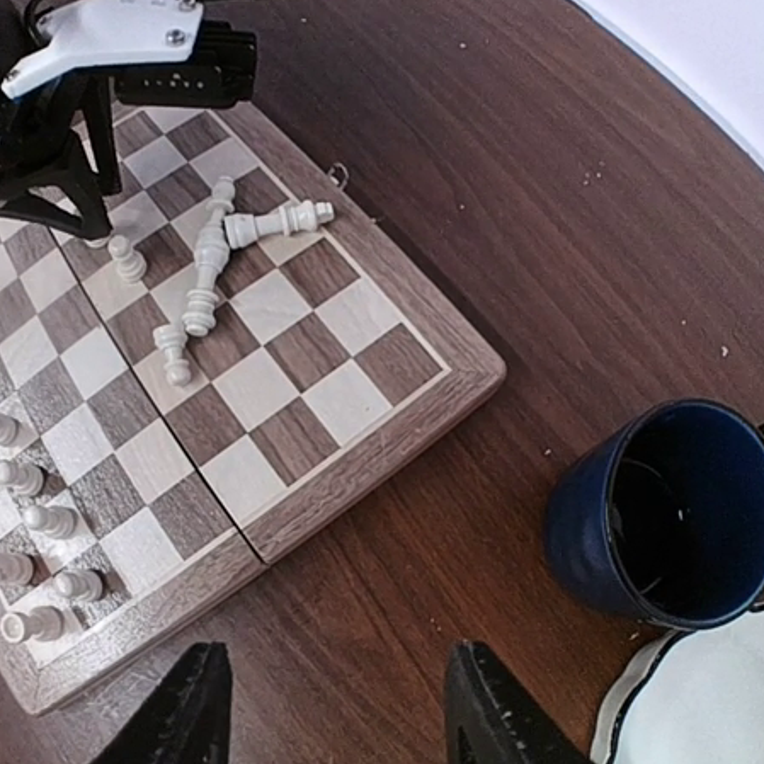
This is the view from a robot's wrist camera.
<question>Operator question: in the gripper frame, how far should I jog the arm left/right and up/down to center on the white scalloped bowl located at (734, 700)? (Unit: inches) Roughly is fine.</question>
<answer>8 to the right and 6 down</answer>
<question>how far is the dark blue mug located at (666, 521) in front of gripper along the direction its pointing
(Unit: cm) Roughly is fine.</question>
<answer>13</answer>
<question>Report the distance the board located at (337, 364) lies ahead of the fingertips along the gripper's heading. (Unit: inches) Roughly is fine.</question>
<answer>7</answer>
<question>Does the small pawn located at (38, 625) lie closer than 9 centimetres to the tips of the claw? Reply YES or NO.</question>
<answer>NO.</answer>
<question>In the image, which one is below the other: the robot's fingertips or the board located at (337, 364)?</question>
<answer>The robot's fingertips.</answer>
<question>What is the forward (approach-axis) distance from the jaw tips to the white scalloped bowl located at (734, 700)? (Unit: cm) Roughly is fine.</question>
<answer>6</answer>
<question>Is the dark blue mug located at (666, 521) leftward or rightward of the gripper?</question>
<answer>right</answer>
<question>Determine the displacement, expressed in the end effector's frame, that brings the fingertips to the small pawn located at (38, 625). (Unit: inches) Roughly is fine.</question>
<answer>5 to the left, 4 down and 3 forward</answer>
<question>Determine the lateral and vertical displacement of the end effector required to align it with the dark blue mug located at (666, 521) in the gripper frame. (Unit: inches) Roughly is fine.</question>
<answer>7 to the right and 3 down</answer>
